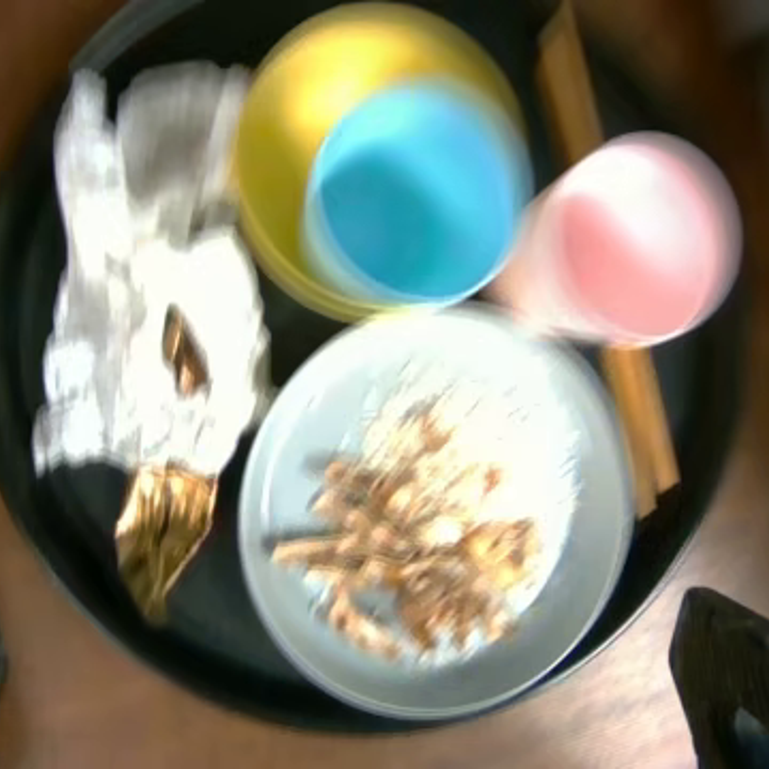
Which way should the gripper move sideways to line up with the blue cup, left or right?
Right

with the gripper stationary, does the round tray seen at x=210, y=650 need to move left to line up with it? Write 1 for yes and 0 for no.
0

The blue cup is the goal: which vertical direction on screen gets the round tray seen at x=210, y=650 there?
Up

